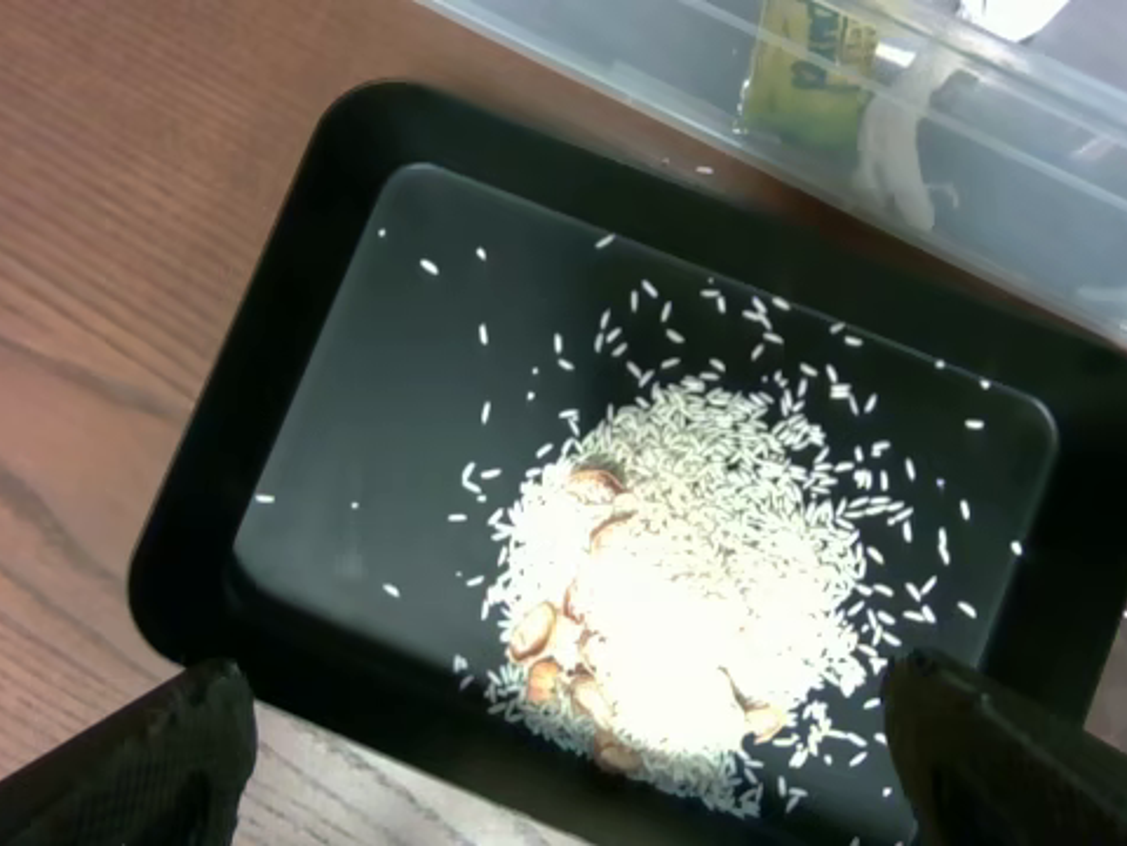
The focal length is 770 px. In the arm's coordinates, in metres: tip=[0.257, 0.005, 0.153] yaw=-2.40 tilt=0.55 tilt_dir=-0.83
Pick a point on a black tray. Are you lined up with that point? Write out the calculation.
Black tray: at (346, 435)
Going straight down, the gripper lands at: (559, 569)
Error right in the picture ~ -0.073 m
Error up in the picture ~ 0.044 m
Picture right, in the arm's axes = (cos(yaw), sin(yaw)) = (cos(-2.40), sin(-2.40)) = (-0.737, -0.675)
Picture up, in the arm's axes = (-sin(yaw), cos(yaw)) = (0.675, -0.737)
Move = error right * picture right + error up * picture up = -0.073 * (-0.737, -0.675) + 0.044 * (0.675, -0.737) = (0.084, 0.017) m
Target = tip + move = (0.257, 0.005) + (0.084, 0.017) = (0.341, 0.022) m
Distance to move = sqrt(0.084**2 + 0.017**2) = 0.086 m
Lined up (within 0.02 m)? 0.086 >= 0.02, so no
